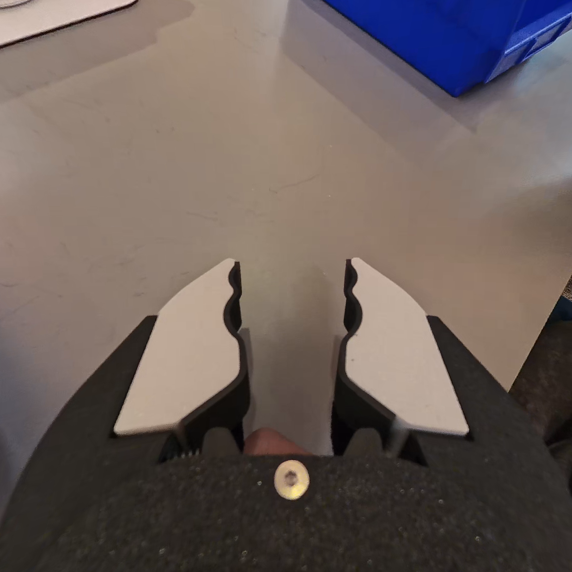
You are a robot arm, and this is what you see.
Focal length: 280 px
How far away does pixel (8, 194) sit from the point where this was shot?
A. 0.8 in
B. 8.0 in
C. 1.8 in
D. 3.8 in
B
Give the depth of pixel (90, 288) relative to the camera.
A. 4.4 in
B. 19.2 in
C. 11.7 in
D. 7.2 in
D
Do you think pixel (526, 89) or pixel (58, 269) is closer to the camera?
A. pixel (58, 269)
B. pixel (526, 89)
A
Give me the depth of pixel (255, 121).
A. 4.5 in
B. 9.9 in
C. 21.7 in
B
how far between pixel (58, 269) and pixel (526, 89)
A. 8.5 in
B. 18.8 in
B
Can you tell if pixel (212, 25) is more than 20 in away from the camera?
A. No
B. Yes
A
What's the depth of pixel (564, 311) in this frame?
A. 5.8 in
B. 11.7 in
B
